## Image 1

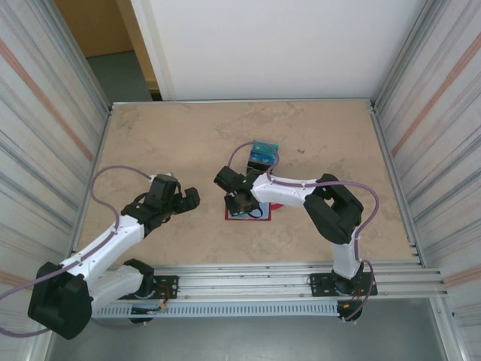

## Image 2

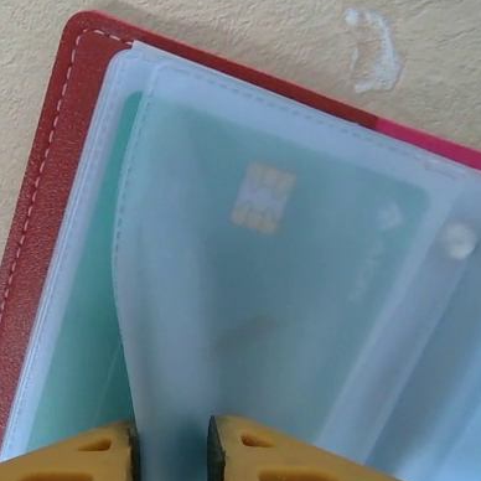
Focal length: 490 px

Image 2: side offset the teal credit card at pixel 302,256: Right: 1 inch
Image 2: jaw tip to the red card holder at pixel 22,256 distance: 2 inches
